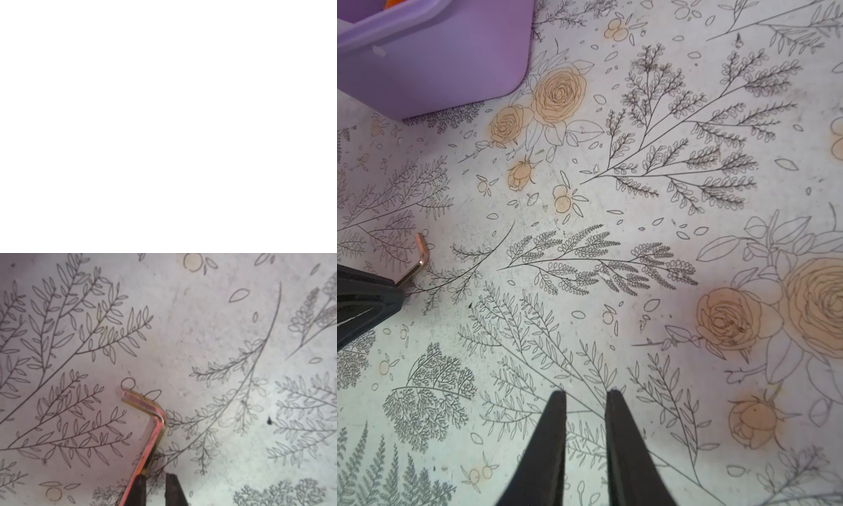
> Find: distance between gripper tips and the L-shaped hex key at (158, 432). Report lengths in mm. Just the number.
22
